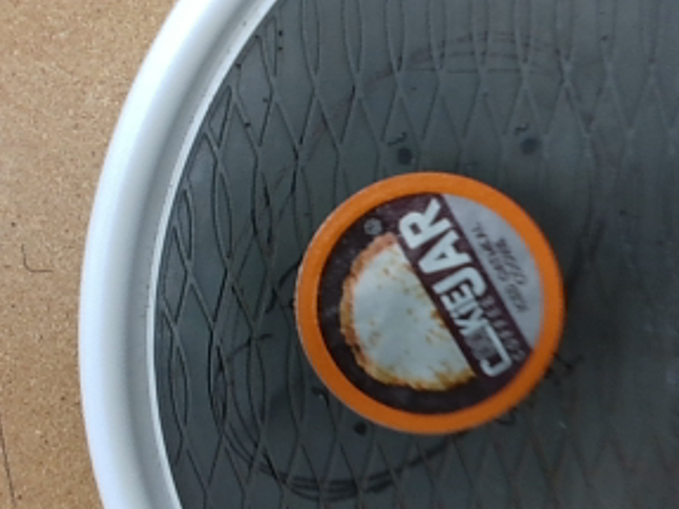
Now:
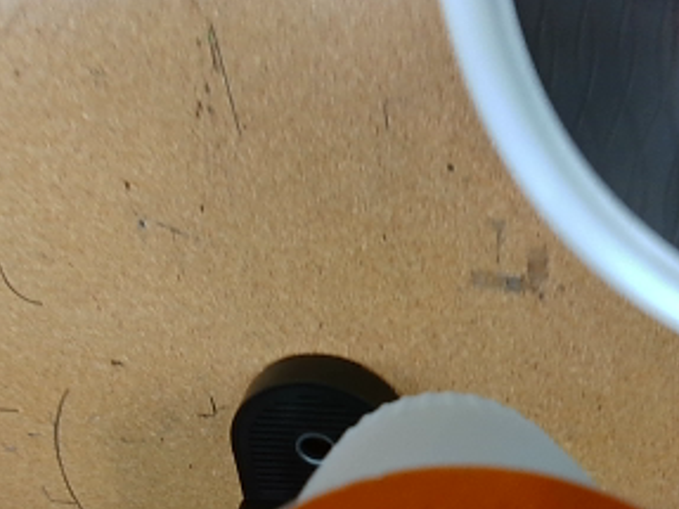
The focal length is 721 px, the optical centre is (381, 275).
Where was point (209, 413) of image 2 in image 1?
out of view
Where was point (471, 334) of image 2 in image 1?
out of view
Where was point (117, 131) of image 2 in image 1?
out of view
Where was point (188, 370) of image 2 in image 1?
out of view
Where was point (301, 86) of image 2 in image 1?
[82, 461]
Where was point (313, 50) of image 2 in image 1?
hidden
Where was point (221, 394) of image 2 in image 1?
out of view
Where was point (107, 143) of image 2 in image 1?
out of view
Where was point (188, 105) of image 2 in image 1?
out of view
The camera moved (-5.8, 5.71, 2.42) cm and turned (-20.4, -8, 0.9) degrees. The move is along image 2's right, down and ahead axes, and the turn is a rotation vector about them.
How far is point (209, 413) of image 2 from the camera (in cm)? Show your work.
Match in image 1: out of view, so can't triangulate
Depth ~ 52.4 cm
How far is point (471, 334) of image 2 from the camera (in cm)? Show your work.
Match in image 1: out of view, so can't triangulate
Depth ~ 45.1 cm
